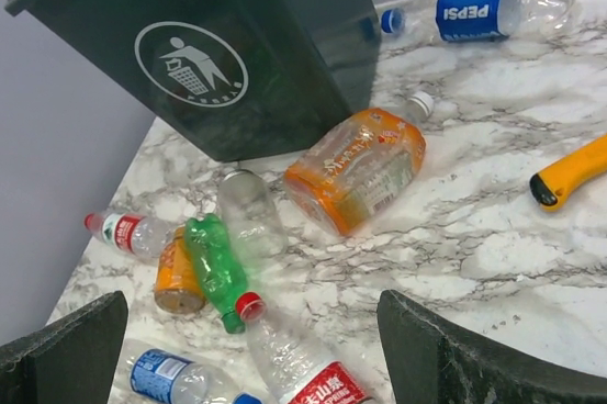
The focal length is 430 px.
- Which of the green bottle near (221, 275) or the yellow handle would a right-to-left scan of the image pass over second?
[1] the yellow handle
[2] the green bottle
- [2]
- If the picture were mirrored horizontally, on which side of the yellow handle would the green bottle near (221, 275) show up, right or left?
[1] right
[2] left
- [1]
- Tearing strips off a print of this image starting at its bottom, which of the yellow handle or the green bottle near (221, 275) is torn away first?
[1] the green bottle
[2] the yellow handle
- [1]
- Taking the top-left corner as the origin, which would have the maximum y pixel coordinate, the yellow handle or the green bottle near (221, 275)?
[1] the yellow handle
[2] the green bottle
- [2]
